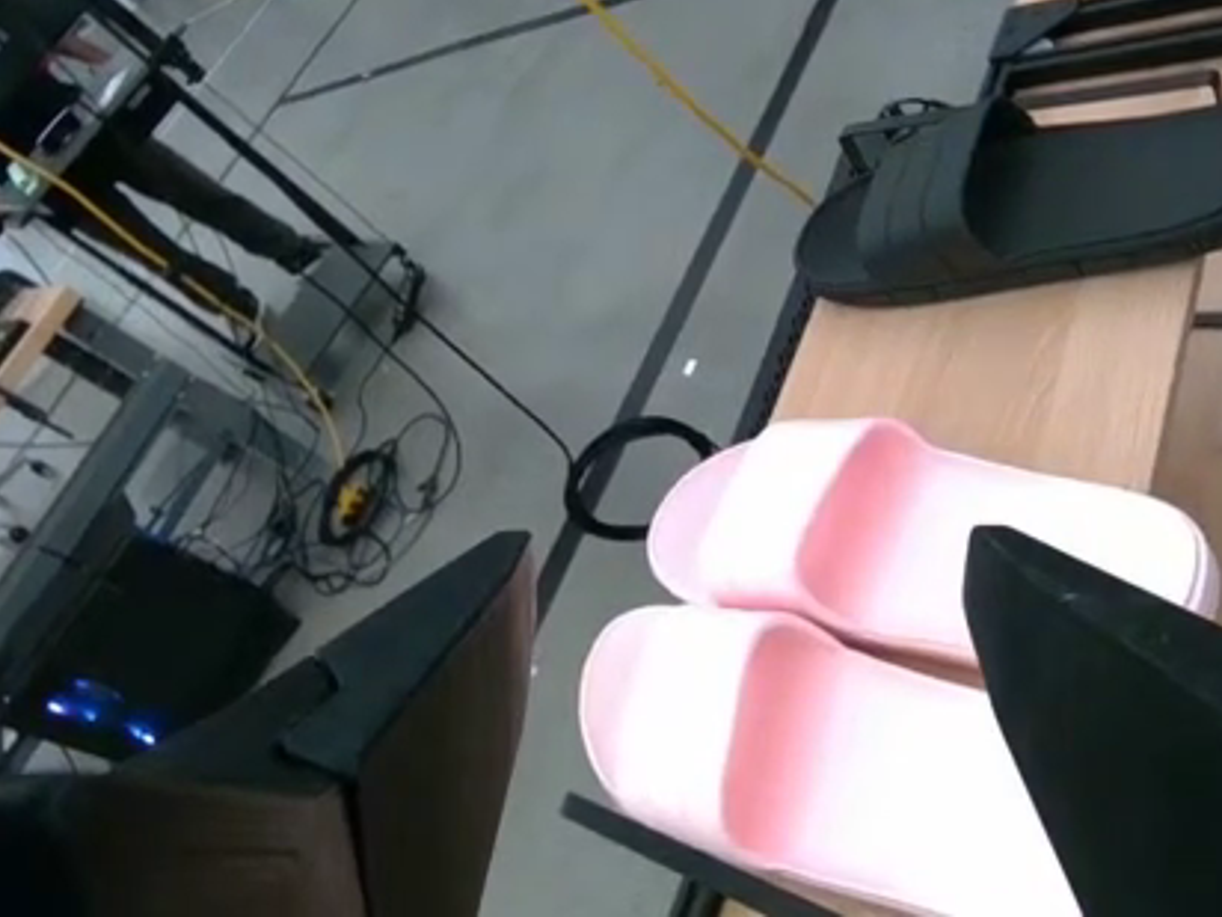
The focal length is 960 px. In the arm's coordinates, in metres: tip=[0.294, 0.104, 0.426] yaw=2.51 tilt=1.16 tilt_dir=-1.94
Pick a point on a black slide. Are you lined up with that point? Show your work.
Black slide: at (998, 203)
Where the gripper would land if lowered vertically: below the image
Offset right in the image ≈ 0.035 m
Offset up in the image ≈ 0.348 m
Image right, in the arm's axes = (cos(yaw), sin(yaw)) = (cos(2.51), sin(2.51)) = (-0.807, 0.590)
Image up, in the arm's axes = (-sin(yaw), cos(yaw)) = (-0.590, -0.807)
Move = offset right × image right + offset up × image up = 0.035 × (-0.807, 0.590) + 0.348 × (-0.590, -0.807) = (-0.234, -0.260) m
Target = tip + move = (0.294, 0.104) + (-0.234, -0.260) = (0.060, -0.156) m
Length of the move = √((-0.234)² + (-0.260)²) = 0.350 m
Lined up (within 0.02 m)? 0.350 ≥ 0.02, so no
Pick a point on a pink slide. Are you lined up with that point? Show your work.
Pink slide: at (820, 517)
Where the gripper would land if lowered vertically: below the image
Offset right in the image ≈ -0.074 m
Offset up in the image ≈ 0.174 m
Image right, in the arm's axes = (cos(yaw), sin(yaw)) = (cos(2.51), sin(2.51)) = (-0.807, 0.590)
Image up, in the arm's axes = (-sin(yaw), cos(yaw)) = (-0.590, -0.807)
Move = offset right × image right + offset up × image up = -0.074 × (-0.807, 0.590) + 0.174 × (-0.590, -0.807) = (-0.043, -0.184) m
Target = tip + move = (0.294, 0.104) + (-0.043, -0.184) = (0.251, -0.080) m
Length of the move = √((-0.043)² + (-0.184)²) = 0.189 m
Lined up (within 0.02 m)? 0.189 ≥ 0.02, so no
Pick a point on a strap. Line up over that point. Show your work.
Strap: at (920, 247)
Where the gripper would land if lowered vertically: below the image
Offset right in the image ≈ -0.005 m
Offset up in the image ≈ 0.321 m
Image right, in the arm's axes = (cos(yaw), sin(yaw)) = (cos(2.51), sin(2.51)) = (-0.807, 0.590)
Image up, in the arm's axes = (-sin(yaw), cos(yaw)) = (-0.590, -0.807)
Move = offset right × image right + offset up × image up = -0.005 × (-0.807, 0.590) + 0.321 × (-0.590, -0.807) = (-0.185, -0.262) m
Target = tip + move = (0.294, 0.104) + (-0.185, -0.262) = (0.109, -0.158) m
Length of the move = √((-0.185)² + (-0.262)²) = 0.321 m
Lined up already (within 0.02 m)? 0.321 ≥ 0.02, so no
